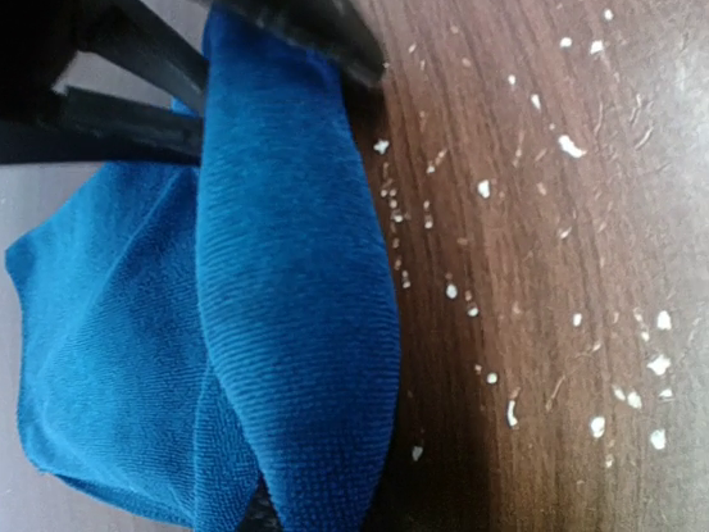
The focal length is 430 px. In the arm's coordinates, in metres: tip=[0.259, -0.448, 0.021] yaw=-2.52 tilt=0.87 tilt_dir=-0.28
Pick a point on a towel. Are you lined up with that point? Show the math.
Towel: at (295, 287)
Going straight down, the gripper lands at: (341, 453)
Error right in the picture ~ 0.014 m, ignoring height (the point only appears left of the landing spot because of the viewpoint)
Error up in the picture ~ 0.040 m
Picture right, in the arm's axes = (cos(yaw), sin(yaw)) = (cos(-2.52), sin(-2.52)) = (-0.813, -0.582)
Picture up, in the arm's axes = (-sin(yaw), cos(yaw)) = (0.582, -0.813)
Move = error right * picture right + error up * picture up = 0.014 * (-0.813, -0.582) + 0.040 * (0.582, -0.813) = (0.012, -0.041) m
Goal = tip + move = (0.259, -0.448) + (0.012, -0.041) = (0.271, -0.489) m
Length of the move = sqrt(0.012**2 + (-0.041)**2) = 0.043 m
Lined up (within 0.02 m)? 0.043 >= 0.02, so no
